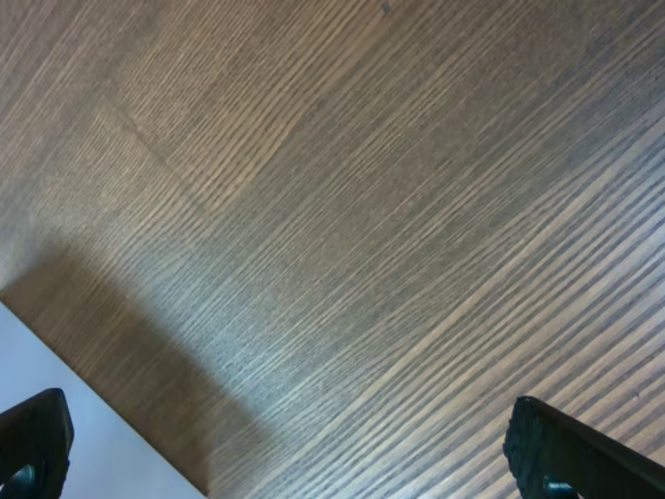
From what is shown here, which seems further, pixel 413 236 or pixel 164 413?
pixel 164 413

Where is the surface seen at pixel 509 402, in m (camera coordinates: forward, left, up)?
(0.225, -0.085, -0.074)

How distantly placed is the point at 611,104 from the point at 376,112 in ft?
0.339

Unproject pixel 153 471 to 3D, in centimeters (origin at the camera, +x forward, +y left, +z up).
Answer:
(24.8, 10.2, -12.7)

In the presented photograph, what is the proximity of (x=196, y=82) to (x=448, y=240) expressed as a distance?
0.513 ft

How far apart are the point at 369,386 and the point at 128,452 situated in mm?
143

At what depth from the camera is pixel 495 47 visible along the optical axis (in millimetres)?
213

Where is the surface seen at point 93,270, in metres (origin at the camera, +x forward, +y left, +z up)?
(0.258, 0.143, -0.013)

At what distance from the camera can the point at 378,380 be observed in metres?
0.235

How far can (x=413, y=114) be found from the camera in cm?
22.1

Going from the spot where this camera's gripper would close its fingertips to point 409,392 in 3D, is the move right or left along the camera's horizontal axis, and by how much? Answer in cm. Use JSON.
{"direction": "right", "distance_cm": 4.7}

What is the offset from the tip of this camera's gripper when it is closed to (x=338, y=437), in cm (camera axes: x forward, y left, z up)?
(14.7, -1.1, -6.6)

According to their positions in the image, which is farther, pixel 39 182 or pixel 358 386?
pixel 39 182

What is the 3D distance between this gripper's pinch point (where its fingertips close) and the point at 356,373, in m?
0.147

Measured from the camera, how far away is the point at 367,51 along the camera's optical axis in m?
0.222

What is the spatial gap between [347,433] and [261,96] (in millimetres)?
184

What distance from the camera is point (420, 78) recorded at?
0.719ft

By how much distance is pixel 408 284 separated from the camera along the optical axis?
0.749ft

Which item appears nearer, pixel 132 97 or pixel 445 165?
pixel 445 165

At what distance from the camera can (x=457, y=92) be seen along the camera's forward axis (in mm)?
217

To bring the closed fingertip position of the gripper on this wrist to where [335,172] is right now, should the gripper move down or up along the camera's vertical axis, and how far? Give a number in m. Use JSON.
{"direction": "up", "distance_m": 0.074}

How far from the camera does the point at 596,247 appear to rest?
21.3 cm

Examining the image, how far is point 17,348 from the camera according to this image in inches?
9.90

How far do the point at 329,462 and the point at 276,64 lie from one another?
8.37 inches

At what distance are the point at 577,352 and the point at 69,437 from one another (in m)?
0.212
